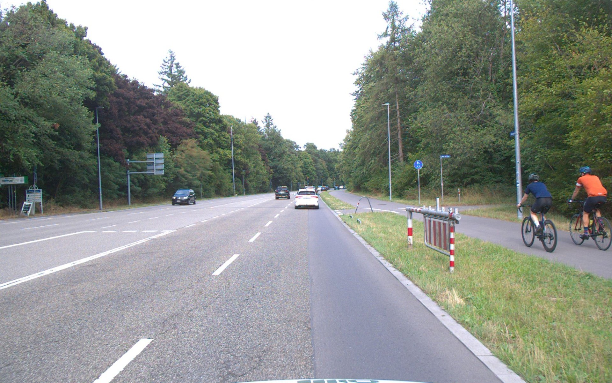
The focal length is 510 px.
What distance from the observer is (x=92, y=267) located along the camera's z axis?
10.6 meters

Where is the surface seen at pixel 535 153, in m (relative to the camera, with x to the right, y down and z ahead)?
(8.63, -1.29, 19.83)

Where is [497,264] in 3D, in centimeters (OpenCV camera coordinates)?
(369, 143, 1017)

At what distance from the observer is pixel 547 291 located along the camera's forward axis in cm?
782

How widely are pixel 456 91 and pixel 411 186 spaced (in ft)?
28.0

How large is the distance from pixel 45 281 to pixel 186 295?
3036 millimetres

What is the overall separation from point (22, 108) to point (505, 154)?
34.4m

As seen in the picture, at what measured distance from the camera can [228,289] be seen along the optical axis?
319 inches

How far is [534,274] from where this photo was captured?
886 cm

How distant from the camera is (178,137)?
7274cm

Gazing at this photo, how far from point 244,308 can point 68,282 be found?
3743mm

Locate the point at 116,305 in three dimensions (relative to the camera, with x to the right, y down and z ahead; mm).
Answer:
(-2672, 1526, 7065)

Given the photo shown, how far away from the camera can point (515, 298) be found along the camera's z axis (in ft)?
23.9

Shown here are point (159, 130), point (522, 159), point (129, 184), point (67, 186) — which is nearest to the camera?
point (522, 159)

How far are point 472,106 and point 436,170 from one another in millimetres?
8960

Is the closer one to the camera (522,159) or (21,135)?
(522,159)

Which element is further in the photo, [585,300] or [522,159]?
[522,159]

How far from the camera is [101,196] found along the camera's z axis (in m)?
45.4

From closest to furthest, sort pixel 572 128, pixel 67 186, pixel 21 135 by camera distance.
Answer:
pixel 572 128 → pixel 21 135 → pixel 67 186

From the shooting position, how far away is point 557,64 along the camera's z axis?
18395 mm

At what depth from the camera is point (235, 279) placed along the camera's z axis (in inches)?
355

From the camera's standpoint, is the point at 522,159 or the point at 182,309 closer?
the point at 182,309

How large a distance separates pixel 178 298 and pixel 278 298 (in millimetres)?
1480
